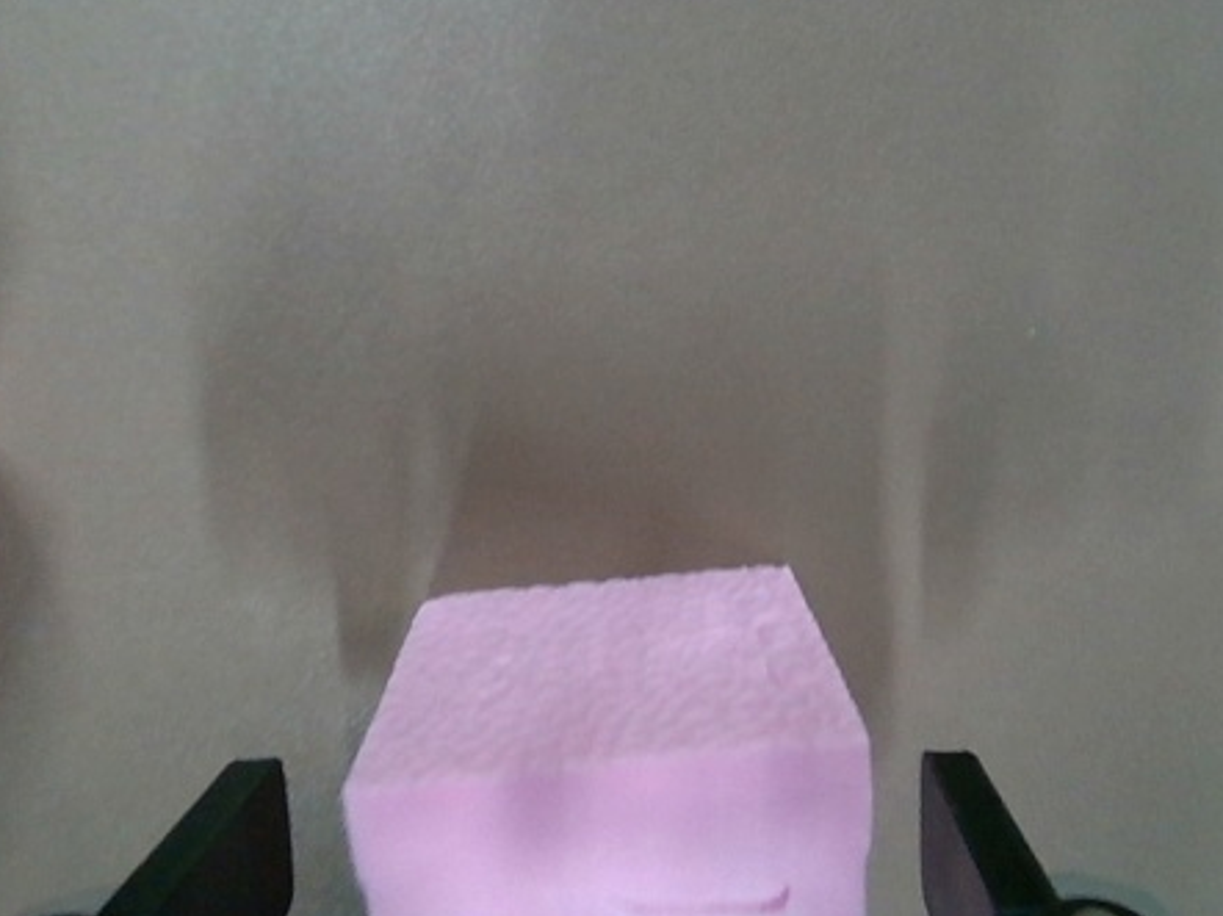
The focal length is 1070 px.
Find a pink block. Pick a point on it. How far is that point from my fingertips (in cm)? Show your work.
Where the fingertips would meet: at (605, 773), depth ≈ 16.4 cm
Pink block: at (610, 781), depth ≈ 11.3 cm
Ahead = object depth - fingertip depth = 11.3 - 16.4 = -5.1 cm
Right of the fingertips ≈ 0.4 cm
Down from the fingertips ≈ -1.8 cm
Distance = √(ahead² + right² + down²) = √((-5.1)² + 0.4² + (-1.8)²) = 5.4 cm
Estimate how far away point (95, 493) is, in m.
0.16
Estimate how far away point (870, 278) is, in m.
0.17
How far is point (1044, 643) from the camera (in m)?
0.18
